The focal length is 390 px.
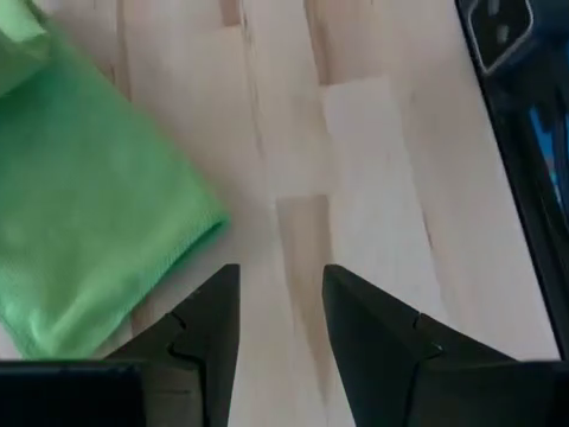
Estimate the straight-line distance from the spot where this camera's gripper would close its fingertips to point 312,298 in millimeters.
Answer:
112

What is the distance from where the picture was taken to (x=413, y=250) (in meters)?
0.22

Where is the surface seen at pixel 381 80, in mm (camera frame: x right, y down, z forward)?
(60, -83, 246)

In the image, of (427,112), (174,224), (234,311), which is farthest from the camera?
(427,112)

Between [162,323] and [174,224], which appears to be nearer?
[162,323]

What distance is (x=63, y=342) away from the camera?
7.95 inches

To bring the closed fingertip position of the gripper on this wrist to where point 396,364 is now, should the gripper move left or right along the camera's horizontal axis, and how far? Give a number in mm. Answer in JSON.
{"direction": "right", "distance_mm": 18}

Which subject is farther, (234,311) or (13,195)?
(13,195)

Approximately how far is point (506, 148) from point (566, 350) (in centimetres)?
11.2

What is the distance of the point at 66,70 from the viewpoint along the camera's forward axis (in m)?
0.23

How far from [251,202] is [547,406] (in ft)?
0.65

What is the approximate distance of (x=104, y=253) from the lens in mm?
214

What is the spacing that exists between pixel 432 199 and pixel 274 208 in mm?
91

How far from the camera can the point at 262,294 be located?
0.720 feet

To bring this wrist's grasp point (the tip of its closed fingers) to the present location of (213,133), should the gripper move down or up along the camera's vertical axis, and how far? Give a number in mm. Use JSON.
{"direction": "up", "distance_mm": 71}

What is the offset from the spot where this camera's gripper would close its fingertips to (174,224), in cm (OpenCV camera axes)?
(-6.3, -1.4, 10.3)

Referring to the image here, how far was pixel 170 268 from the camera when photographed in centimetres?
22.5

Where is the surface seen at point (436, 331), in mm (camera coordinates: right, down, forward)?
(27, 21, 70)

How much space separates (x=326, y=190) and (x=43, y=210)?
0.563 ft

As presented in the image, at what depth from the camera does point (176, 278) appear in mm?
223

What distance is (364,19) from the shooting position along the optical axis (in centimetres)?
25.6

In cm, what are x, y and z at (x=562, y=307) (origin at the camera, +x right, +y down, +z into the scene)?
(14.6, 5.0, 21.2)

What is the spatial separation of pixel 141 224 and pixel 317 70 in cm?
14.6

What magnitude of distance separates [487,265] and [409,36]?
0.15 metres

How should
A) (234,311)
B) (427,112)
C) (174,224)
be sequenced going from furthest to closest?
(427,112), (174,224), (234,311)

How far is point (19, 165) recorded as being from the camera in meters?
0.23

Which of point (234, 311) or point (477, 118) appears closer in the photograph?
point (234, 311)
